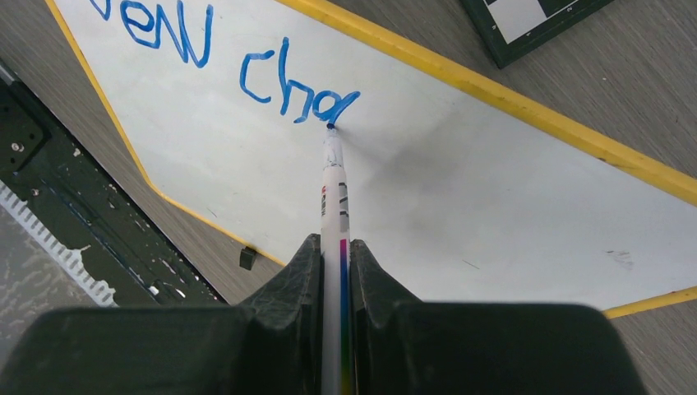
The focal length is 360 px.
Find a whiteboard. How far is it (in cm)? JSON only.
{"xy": [497, 218], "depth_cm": 16.8}
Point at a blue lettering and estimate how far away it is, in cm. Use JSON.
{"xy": [252, 57], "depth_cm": 15.9}
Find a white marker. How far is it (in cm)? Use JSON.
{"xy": [337, 358], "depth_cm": 8.9}
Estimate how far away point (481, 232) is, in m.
0.18
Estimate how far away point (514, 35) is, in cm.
30.3
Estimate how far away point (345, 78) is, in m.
0.14
